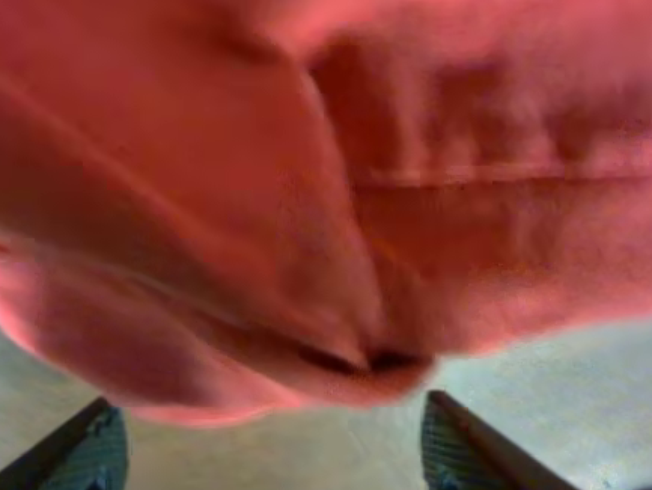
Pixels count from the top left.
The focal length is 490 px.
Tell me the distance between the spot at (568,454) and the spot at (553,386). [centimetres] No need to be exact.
Around 6 cm.
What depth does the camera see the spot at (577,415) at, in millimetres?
Depth: 191 mm.
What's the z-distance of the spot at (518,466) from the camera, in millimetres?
It's 68 mm away.
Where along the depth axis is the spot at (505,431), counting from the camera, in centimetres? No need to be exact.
It's roughly 18 cm from the lens.
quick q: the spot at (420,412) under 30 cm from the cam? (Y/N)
Y.
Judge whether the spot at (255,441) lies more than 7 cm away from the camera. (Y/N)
Y.
